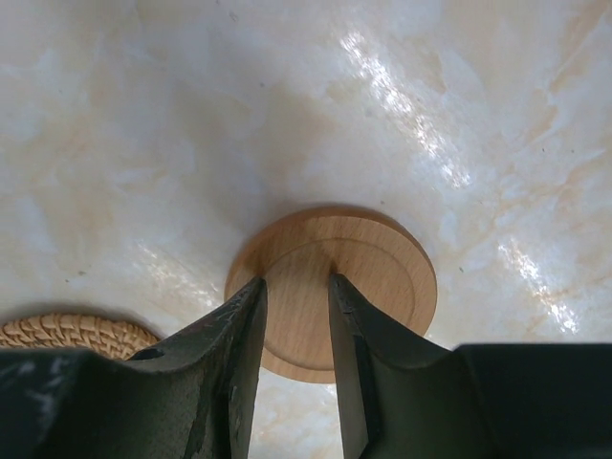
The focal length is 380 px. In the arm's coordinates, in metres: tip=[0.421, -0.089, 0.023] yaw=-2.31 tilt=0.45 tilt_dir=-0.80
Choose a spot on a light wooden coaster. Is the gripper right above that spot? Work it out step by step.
Light wooden coaster: at (382, 258)
Spot straight below the gripper: (296, 277)
Offset right in the image ≈ 0.034 m
Offset up in the image ≈ 0.010 m
Image right, in the arm's axes = (cos(yaw), sin(yaw)) = (cos(-2.31), sin(-2.31)) = (-0.674, -0.739)
Image up, in the arm's axes = (-sin(yaw), cos(yaw)) = (0.739, -0.674)
Move = offset right × image right + offset up × image up = 0.034 × (-0.674, -0.739) + 0.010 × (0.739, -0.674) = (-0.016, -0.032) m
Goal = tip + move = (0.421, -0.089) + (-0.016, -0.032) = (0.405, -0.121) m
Distance to move = √((-0.016)² + (-0.032)²) = 0.036 m
Lined up (within 0.02 m)? 0.036 ≥ 0.02, so no
